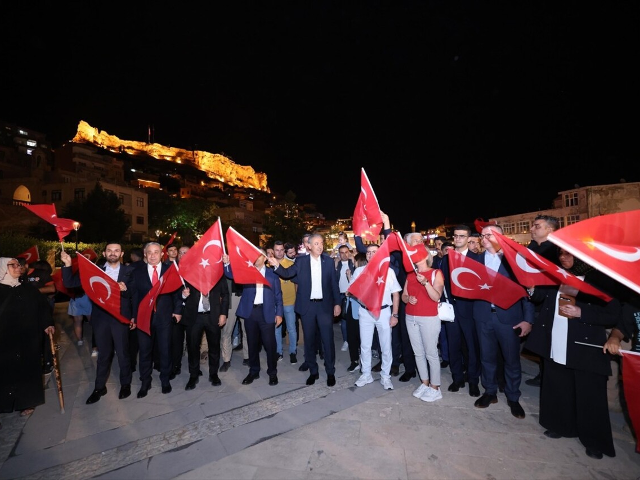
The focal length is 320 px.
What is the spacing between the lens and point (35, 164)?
1592 inches

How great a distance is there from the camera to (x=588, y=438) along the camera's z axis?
141 inches

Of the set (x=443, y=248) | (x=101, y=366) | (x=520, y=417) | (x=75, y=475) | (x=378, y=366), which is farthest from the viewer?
(x=443, y=248)

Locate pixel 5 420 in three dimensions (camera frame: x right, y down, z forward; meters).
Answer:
(-4.40, 2.52, 4.50)

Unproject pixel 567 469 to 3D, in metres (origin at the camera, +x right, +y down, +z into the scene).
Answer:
(2.49, 2.32, 3.29)

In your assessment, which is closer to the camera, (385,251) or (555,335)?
(555,335)

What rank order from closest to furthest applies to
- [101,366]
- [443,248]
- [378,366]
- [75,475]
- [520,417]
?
[75,475]
[520,417]
[101,366]
[378,366]
[443,248]

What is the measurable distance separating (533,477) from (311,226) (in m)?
75.6

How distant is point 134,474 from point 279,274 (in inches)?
126

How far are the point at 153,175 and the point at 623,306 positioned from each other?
280ft

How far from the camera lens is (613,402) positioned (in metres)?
4.55

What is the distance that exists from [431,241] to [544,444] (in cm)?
706

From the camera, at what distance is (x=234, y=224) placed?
197ft

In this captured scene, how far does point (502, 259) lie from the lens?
4796 mm

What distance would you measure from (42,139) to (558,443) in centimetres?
7541

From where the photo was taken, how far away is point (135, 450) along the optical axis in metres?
3.73

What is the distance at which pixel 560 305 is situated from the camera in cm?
380

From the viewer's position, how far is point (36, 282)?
6813 mm

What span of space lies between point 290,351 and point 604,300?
208 inches

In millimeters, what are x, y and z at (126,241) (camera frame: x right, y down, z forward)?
(-23084, 162, 38592)

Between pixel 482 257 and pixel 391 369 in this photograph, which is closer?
pixel 482 257

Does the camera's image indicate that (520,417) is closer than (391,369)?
Yes

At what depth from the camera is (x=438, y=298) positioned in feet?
15.2
